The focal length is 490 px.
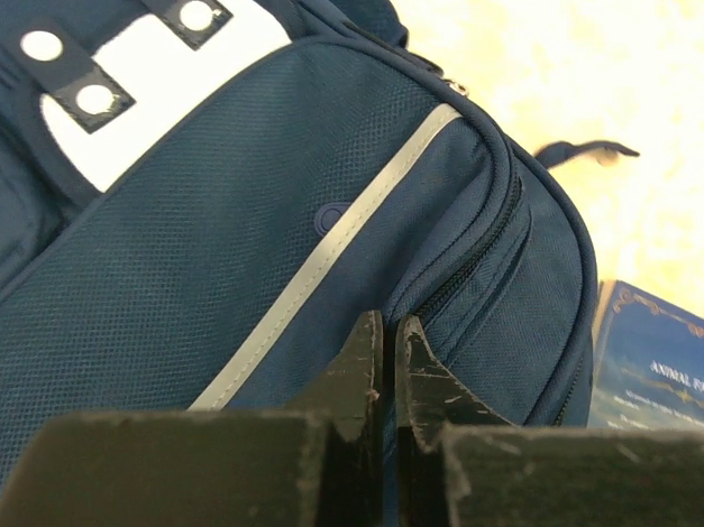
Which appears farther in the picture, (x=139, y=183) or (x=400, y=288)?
(x=139, y=183)

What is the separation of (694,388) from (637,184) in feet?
0.502

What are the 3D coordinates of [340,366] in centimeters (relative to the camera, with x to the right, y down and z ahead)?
(-0.2, 2.1, 10.0)

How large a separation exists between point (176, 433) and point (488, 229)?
0.403 ft

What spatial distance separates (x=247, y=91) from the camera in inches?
7.29

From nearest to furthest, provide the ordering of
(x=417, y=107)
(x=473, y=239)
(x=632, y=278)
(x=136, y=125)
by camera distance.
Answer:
1. (x=473, y=239)
2. (x=417, y=107)
3. (x=136, y=125)
4. (x=632, y=278)

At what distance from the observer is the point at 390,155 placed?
0.530ft

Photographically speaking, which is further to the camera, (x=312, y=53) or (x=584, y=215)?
(x=584, y=215)

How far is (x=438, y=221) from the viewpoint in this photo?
0.486ft

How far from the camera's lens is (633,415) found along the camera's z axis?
307 mm

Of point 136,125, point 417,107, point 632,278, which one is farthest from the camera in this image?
point 632,278

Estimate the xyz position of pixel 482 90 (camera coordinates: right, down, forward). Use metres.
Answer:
(0.097, -0.129, 0.354)

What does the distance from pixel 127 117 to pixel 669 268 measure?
0.360 meters

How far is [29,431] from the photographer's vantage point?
157 mm

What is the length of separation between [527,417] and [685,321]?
0.807 feet

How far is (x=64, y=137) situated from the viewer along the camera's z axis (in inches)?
8.17

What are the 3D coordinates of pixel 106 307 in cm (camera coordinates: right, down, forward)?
(-8.1, 1.5, 16.5)

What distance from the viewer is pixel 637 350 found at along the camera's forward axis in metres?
0.313

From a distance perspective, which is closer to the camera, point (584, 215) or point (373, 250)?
point (373, 250)

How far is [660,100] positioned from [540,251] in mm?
315

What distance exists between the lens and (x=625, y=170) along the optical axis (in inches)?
13.95

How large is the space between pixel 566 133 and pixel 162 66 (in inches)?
11.12

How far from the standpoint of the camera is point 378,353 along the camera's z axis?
11.0 centimetres
